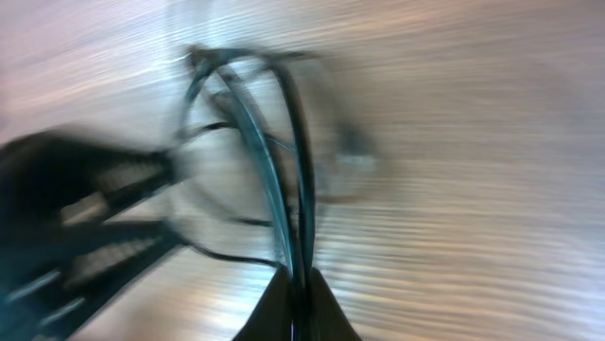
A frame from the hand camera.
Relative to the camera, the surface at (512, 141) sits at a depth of 18.6 cm.
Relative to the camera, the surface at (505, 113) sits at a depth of 18.4 cm.
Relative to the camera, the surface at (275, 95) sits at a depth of 24.3 cm.
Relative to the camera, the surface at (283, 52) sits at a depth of 23.3 cm.
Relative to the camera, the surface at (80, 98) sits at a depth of 34.0 cm.
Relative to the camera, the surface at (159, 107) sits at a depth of 29.5 cm.
